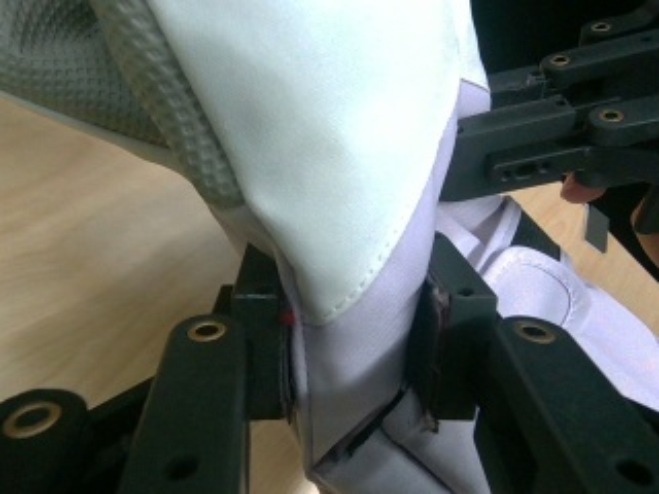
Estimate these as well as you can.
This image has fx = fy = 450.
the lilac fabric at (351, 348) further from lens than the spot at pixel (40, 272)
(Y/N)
N.
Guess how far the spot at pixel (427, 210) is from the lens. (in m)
About 0.080 m.
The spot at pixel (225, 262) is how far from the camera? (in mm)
About 233 mm.
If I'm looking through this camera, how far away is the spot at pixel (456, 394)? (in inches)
About 3.2 in.
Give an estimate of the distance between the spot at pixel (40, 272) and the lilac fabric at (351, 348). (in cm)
About 17.4 cm.
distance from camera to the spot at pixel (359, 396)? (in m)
About 0.088 m.
